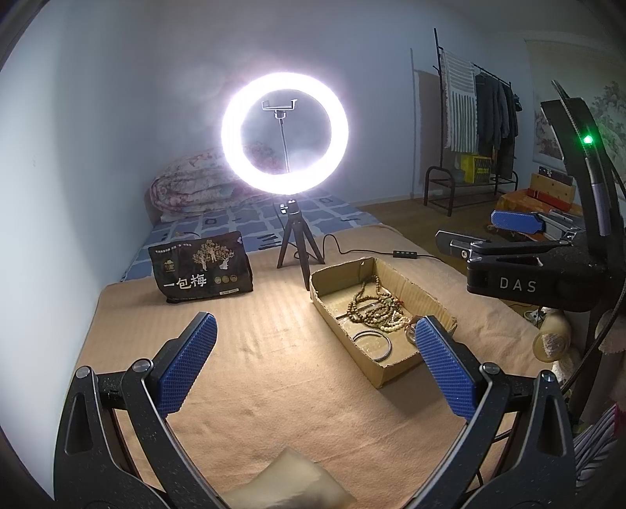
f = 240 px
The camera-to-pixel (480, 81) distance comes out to 1.478 m.
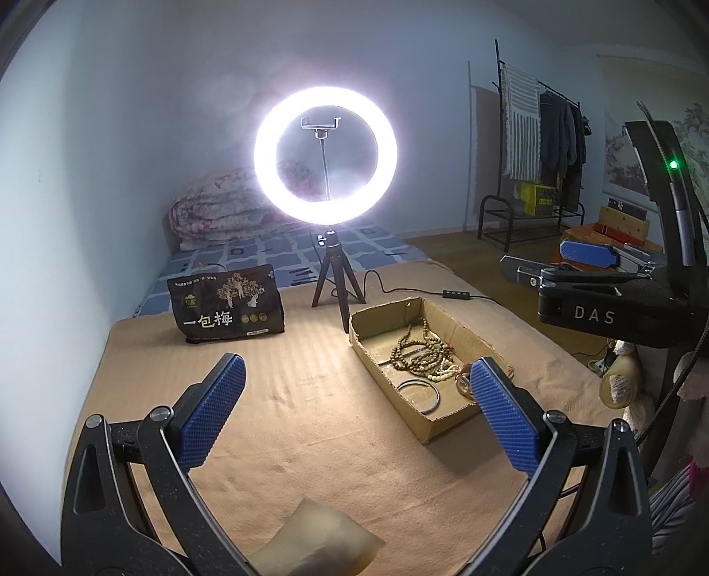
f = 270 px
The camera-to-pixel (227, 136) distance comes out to 1.309 m.
